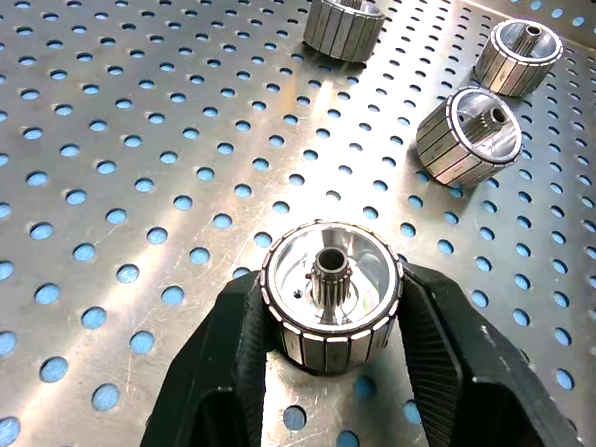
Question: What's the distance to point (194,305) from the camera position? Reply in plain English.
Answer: Roughly 10.8 cm.

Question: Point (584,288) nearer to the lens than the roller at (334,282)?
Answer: no

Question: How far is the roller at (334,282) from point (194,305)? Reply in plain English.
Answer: It comes to 4.2 cm.

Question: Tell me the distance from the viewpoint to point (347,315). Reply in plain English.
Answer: Close to 9.7 cm.

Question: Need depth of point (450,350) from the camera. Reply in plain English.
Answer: 6.9 cm.

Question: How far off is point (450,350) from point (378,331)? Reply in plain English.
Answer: About 2.8 cm, straight-line.

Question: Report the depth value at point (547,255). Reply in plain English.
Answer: Estimated at 14.8 cm.

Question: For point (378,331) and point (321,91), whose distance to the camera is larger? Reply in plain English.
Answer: I'd go with point (321,91).

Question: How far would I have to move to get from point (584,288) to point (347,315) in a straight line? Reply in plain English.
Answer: Somewhere around 10.4 cm.

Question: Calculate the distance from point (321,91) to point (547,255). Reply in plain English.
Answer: My estimate is 11.6 cm.

